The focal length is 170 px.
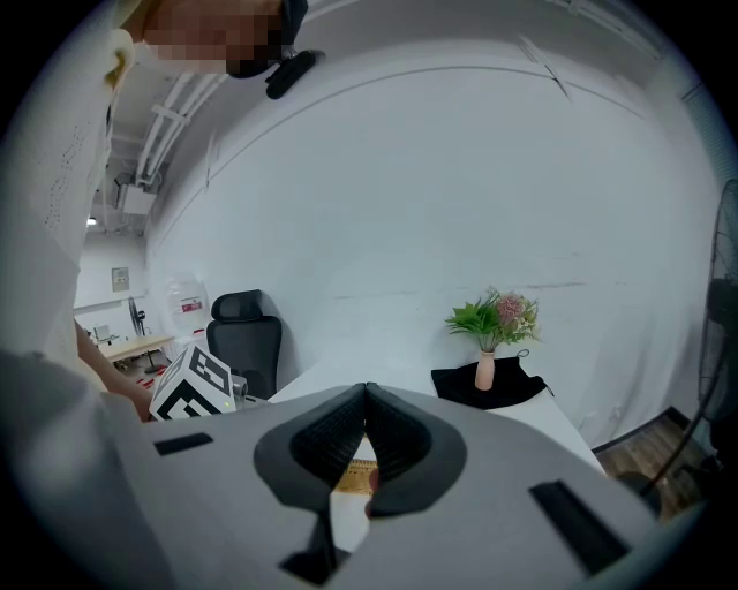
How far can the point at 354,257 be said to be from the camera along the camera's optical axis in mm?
661

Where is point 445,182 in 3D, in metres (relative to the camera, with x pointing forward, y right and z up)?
(0.521, 0.274, 0.409)

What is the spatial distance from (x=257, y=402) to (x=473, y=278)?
0.648m

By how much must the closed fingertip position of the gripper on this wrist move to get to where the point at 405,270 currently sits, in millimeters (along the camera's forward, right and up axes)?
(502, 139, 152)

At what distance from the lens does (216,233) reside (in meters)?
0.958

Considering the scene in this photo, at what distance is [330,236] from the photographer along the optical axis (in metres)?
0.683

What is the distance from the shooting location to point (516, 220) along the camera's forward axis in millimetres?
462

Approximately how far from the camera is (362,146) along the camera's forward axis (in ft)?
1.937

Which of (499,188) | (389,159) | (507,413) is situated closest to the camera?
(507,413)

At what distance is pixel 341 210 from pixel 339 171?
7.22 inches

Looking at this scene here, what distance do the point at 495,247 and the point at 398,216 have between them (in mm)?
355

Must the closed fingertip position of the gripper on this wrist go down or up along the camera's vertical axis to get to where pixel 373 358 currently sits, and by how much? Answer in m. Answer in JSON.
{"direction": "down", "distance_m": 0.198}

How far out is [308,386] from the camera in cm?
58.8

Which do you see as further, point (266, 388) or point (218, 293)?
point (218, 293)

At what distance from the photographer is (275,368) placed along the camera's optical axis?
0.774m

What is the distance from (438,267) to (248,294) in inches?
36.29

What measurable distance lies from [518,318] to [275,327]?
949 millimetres

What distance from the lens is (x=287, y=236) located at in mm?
752

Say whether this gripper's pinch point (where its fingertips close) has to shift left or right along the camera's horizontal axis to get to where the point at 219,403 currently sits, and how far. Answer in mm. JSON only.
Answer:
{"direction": "left", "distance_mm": 128}

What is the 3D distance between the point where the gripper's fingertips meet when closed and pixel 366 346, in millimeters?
604

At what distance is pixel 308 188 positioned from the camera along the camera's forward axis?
68.9 cm

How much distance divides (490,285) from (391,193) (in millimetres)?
483

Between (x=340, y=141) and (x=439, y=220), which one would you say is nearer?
(x=439, y=220)

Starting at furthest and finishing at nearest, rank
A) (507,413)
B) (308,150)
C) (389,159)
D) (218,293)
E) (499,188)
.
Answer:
(218,293) > (308,150) > (389,159) > (499,188) > (507,413)

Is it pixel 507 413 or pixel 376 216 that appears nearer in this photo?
pixel 507 413

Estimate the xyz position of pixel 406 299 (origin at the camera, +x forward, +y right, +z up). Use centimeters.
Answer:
(61.9, 13.8, -0.5)

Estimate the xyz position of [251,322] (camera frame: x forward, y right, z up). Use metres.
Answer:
(0.791, -0.595, -0.124)
